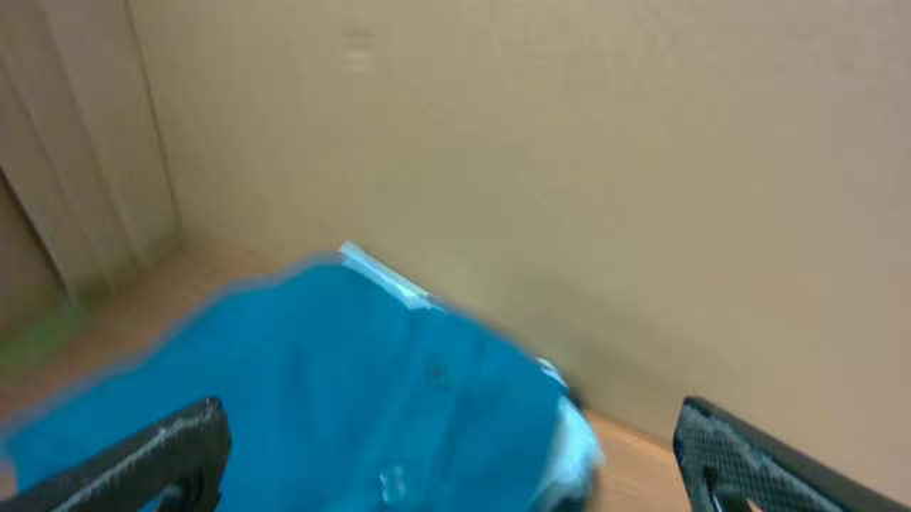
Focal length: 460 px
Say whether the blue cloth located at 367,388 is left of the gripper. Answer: Yes
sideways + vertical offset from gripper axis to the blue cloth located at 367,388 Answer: Left 5.0 cm / down 11.4 cm
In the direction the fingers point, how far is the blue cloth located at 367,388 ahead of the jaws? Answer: Approximately 13.6 cm
